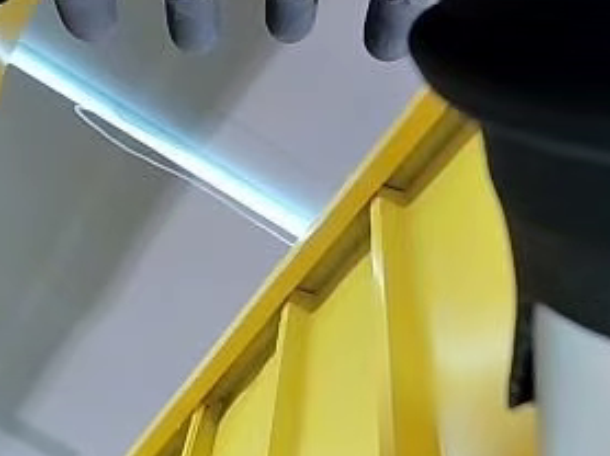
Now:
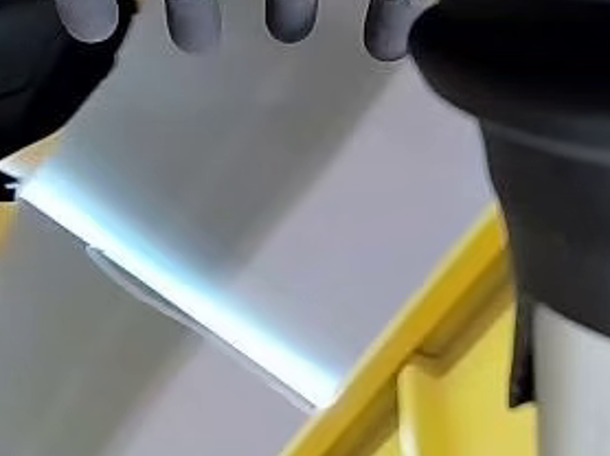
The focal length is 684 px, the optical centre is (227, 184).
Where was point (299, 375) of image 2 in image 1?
[279, 211]
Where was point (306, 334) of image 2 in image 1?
[288, 174]
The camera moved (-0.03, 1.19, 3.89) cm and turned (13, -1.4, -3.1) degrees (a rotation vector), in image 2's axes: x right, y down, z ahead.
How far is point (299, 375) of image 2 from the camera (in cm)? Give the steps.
Match in image 1: (279, 211)
Lens distortion: small
With the camera's turn undone = (279, 211) rotated by (-13, 1.4, 3.1) degrees = (292, 374)
Parallax in x = 292 - 299 = -7 px, too small to triangulate
Depth ≈ 101.9 cm
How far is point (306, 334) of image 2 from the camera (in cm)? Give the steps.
Match in image 1: (288, 174)
Lens distortion: small
With the camera's turn undone = (288, 174) rotated by (-13, 1.4, 3.1) degrees = (303, 335)
Parallax in x = 303 - 306 = -3 px, too small to triangulate
Depth ≈ 101.1 cm
